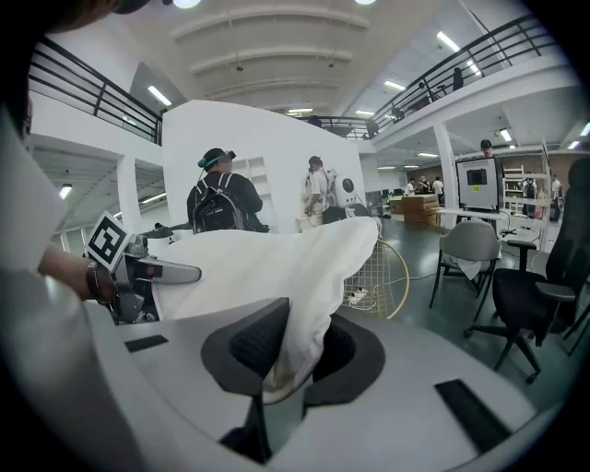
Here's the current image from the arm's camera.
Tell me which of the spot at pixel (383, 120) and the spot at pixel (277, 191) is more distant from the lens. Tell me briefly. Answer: The spot at pixel (383, 120) is the farther one.
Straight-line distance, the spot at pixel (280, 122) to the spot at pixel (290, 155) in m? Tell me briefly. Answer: Straight line: 0.70 meters.
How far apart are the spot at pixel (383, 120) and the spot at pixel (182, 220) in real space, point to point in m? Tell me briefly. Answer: Approximately 6.52 meters.
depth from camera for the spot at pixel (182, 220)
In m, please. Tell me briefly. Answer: 2.25 meters from the camera.
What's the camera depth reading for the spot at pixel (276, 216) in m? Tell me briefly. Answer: It's about 2.48 meters away.
